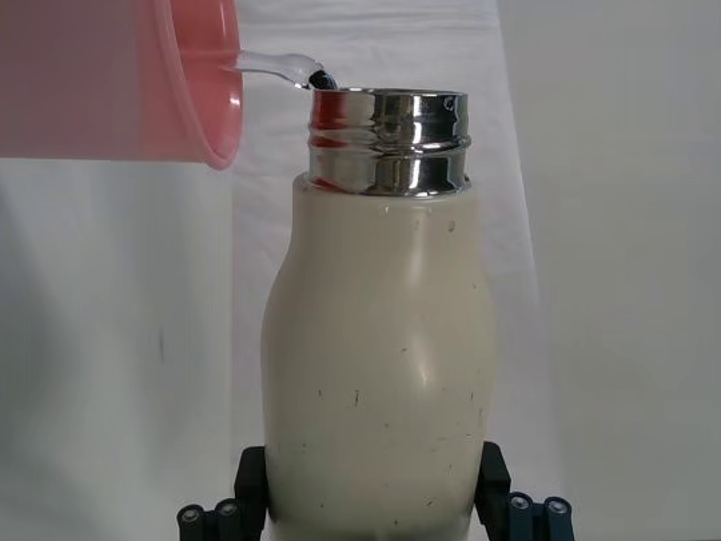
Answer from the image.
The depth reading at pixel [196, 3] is 14.8 centimetres.
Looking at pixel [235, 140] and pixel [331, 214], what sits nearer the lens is pixel [331, 214].
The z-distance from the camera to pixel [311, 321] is 13.1 centimetres.
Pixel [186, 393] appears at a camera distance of 34.1 centimetres.
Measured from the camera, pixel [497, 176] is 57.8 centimetres away.
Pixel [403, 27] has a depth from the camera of 63.3 centimetres.
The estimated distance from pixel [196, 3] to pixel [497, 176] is 47.2 centimetres.
